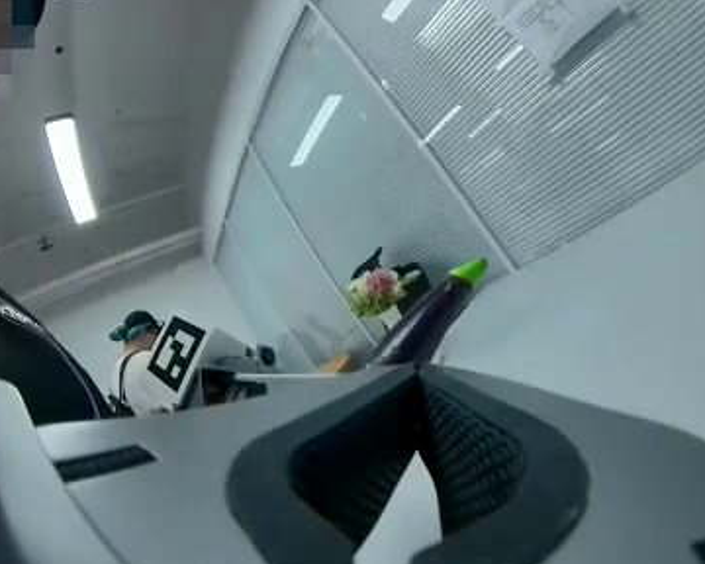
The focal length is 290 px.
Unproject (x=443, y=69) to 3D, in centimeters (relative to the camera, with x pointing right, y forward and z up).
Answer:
(31.0, 88.7, 79.0)

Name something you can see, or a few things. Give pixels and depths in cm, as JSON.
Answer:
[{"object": "eggplant", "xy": [425, 312], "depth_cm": 21.3}]

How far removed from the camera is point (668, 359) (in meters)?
0.22

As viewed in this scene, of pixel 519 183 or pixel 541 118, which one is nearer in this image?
pixel 541 118

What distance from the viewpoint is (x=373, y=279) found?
0.80 metres

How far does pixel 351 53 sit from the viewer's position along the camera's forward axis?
1.13 metres

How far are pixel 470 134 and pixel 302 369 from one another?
2889 millimetres

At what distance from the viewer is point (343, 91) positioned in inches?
50.22

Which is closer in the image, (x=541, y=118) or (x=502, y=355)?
(x=502, y=355)

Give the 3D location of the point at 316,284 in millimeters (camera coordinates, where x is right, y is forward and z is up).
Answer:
(-264, 2214, -23)

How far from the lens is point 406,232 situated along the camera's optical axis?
4.557ft

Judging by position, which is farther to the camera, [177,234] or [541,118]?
[177,234]

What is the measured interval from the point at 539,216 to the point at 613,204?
0.871 feet

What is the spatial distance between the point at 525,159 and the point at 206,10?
9.405 feet

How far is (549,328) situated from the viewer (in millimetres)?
515

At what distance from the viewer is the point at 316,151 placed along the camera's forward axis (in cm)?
160.5

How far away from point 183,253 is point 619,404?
4.47m

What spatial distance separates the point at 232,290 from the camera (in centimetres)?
380.0
